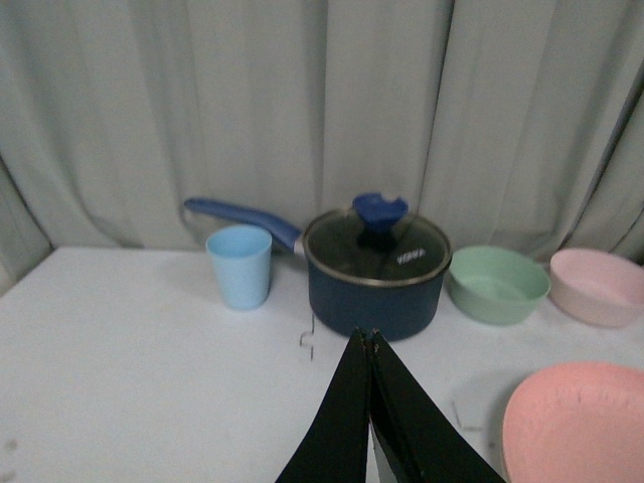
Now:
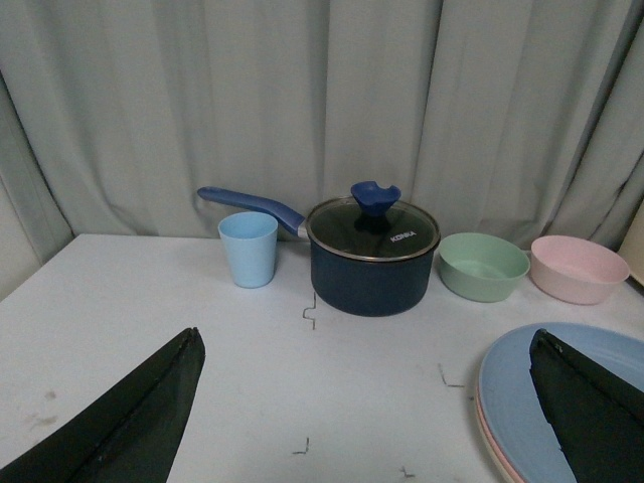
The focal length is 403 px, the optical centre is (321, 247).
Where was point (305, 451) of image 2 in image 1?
out of view
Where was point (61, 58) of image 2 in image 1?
[27, 56]
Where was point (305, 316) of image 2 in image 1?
[302, 343]
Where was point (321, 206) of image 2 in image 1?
[320, 220]
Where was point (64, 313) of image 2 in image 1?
[36, 340]
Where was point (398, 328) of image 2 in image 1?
[406, 357]
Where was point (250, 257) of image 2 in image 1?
[240, 277]
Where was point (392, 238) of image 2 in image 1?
[399, 258]
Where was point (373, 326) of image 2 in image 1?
hidden
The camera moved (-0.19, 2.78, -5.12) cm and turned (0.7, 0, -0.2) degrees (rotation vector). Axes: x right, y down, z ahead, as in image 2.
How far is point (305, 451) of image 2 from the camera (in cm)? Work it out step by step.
In image 1: out of view, so can't triangulate
Estimated depth ≈ 34.8 cm
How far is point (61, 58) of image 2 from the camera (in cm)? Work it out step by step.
In image 1: (27, 56)
Lens distortion: small
Without the rotation = (27, 56) rotated by (-0.7, 0, 0.2) degrees = (29, 61)
Parallax in x = 29 − 61 = -32 px
Pixels from centre = 29 − 321 = -292 px
Depth = (focal length × move right − pixels from centre × move ahead) / parallax = (403 × (-0.19) − (-292) × (-5.12)) / (-32) = (-76.57 − 1495.04) / (-32) = -1571.61 / (-32) = 49.1 cm
